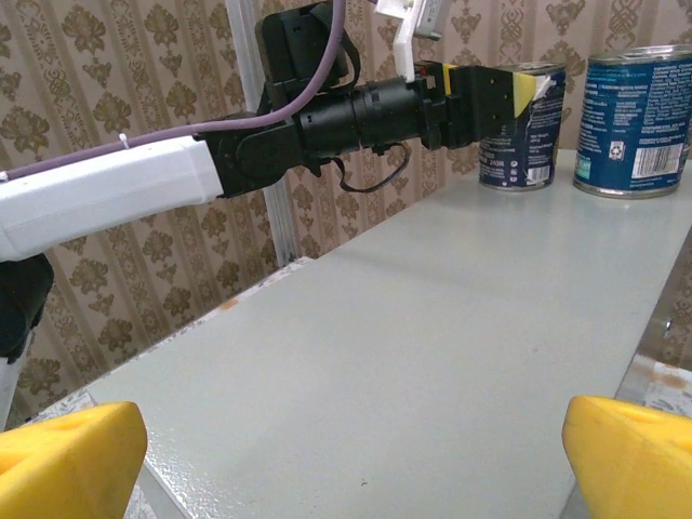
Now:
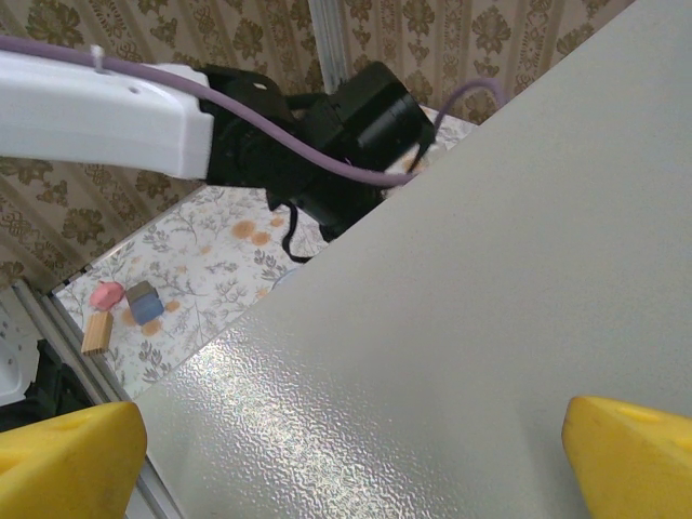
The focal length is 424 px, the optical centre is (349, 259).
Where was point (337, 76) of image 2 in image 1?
[288, 252]
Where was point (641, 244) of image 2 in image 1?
[406, 294]
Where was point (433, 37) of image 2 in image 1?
[359, 220]
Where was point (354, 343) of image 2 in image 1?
[235, 346]
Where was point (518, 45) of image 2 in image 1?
hidden
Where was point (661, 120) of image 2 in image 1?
[436, 240]
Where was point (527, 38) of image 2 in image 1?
hidden
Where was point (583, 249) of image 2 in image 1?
[375, 298]
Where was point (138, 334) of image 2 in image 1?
hidden
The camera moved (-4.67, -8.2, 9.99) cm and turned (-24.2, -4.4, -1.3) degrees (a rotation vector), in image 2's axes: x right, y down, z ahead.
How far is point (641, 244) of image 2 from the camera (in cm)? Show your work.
Match in image 1: (406, 294)
Lens distortion: small
Without the rotation = (406, 294) rotated by (24.2, 4.4, 1.3) degrees = (446, 110)
Shift in x = 446 - 641 = -195 px
Pixels from centre = 446 - 349 = 97 px
Depth = (focal length * move right - pixels from centre * move ahead) / shift = (424 * (-4.67) - 97 * 9.99) / (-195) = (-1980.08 - 969.03) / (-195) = -2949.11 / (-195) = 15.1 cm
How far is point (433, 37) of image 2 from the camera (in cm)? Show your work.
Match in image 1: (359, 220)
Lens distortion: small
Without the rotation = (359, 220) rotated by (24.2, 4.4, 1.3) degrees = (399, 19)
Shift in x = 399 - 433 = -34 px
Pixels from centre = 399 - 349 = 50 px
Depth = (focal length * move right - pixels from centre * move ahead) / shift = (424 * (-4.67) - 50 * 9.99) / (-34) = (-1980.08 - 499.5) / (-34) = -2479.58 / (-34) = 72.9 cm
